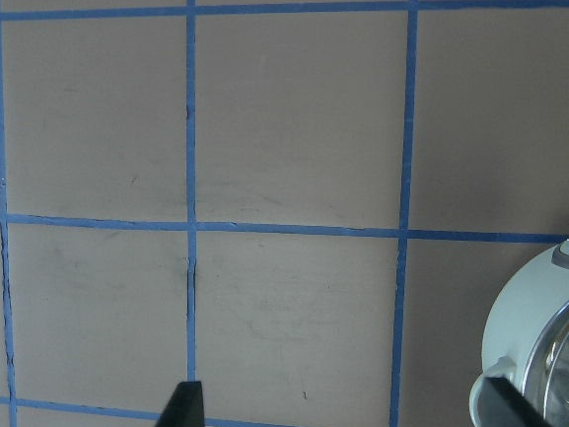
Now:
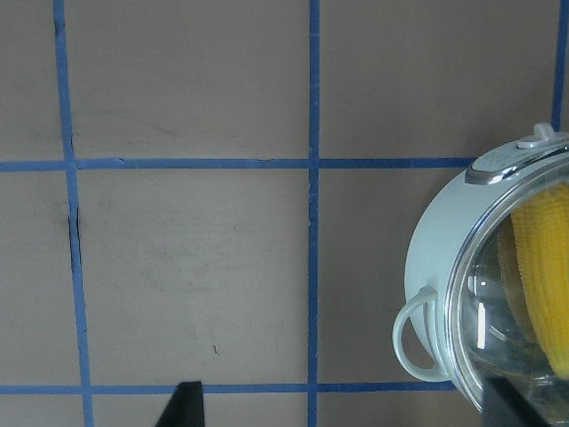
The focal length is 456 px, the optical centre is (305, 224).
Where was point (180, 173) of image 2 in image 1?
[284, 237]
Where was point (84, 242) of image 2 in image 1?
[198, 292]
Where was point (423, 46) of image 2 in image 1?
[511, 131]
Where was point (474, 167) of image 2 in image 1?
[562, 249]
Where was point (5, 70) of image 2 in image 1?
[145, 146]
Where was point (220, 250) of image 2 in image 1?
[314, 307]
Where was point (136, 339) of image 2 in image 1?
[237, 380]
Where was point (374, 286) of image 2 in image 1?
[456, 349]
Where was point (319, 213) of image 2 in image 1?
[406, 279]
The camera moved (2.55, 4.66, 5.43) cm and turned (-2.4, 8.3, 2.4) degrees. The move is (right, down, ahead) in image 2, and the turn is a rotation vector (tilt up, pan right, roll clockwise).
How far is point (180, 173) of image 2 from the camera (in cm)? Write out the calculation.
Match in image 1: (284, 237)
Lens distortion: small
Corrected for the turn = (284, 237) rotated by (2.4, -8.3, -2.4) degrees = (217, 220)
Parallax in y = 220 - 173 = 47 px
Pixels from centre = 220 - 224 = -4 px
Depth = (focal length * move down - pixels from centre * move ahead) / parallax = (456 * 4.66 - (-4) * 5.43) / 47 = (2124.96 - (-21.72)) / 47 = 2146.68 / 47 = 45.7 cm
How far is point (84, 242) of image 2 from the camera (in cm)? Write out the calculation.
Match in image 1: (198, 292)
Lens distortion: small
Corrected for the turn = (198, 292) rotated by (2.4, -8.3, -2.4) degrees = (129, 281)
Parallax in x = 129 - 84 = 45 px
Pixels from centre = 129 - 305 = -176 px
Depth = (focal length * move right - pixels from centre * move ahead) / parallax = (456 * 2.55 - (-176) * 5.43) / 45 = (1162.8 - (-955.68)) / 45 = 2118.48 / 45 = 47.1 cm
